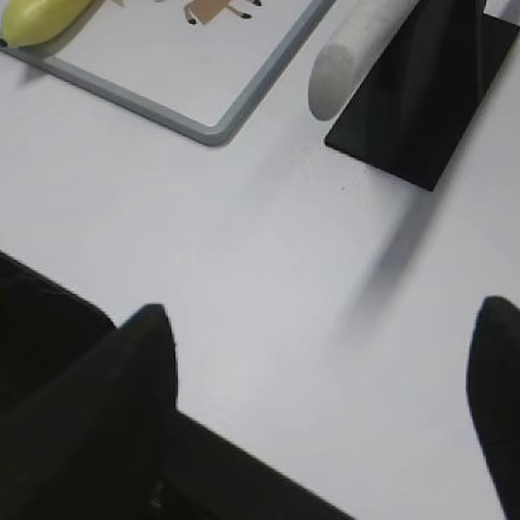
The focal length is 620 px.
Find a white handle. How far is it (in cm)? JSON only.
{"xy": [374, 20], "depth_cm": 24.8}
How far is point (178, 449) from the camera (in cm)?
31.7
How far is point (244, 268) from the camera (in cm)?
35.9
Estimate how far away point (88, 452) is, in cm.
8.0
